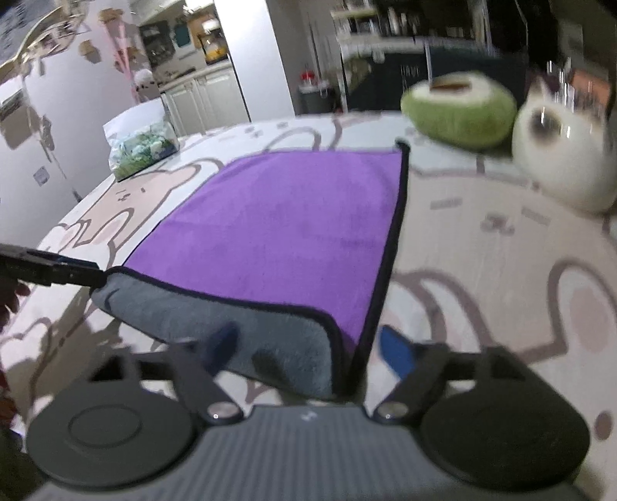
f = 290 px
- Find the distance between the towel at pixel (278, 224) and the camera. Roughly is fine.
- About 29 centimetres
